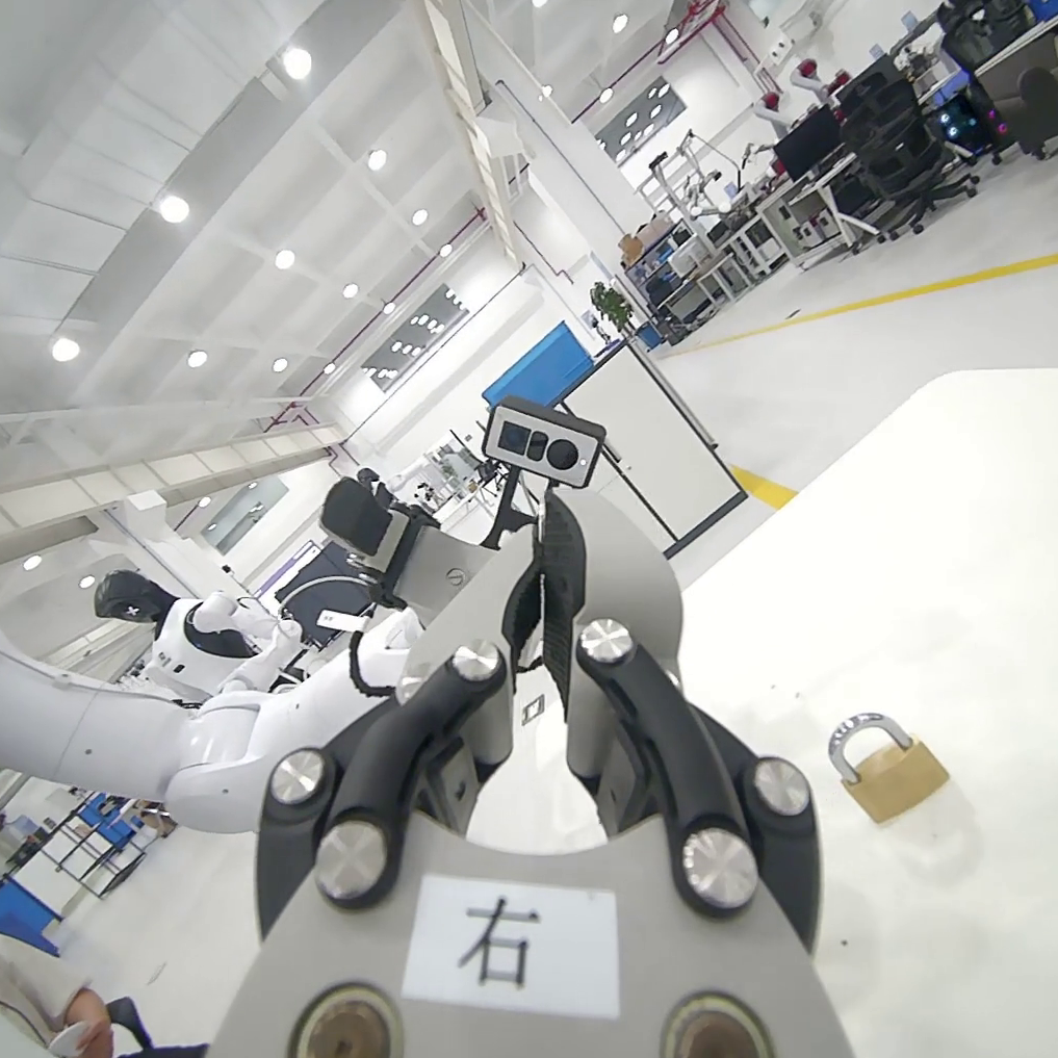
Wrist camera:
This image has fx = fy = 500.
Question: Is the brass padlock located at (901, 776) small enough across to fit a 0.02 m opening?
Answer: no

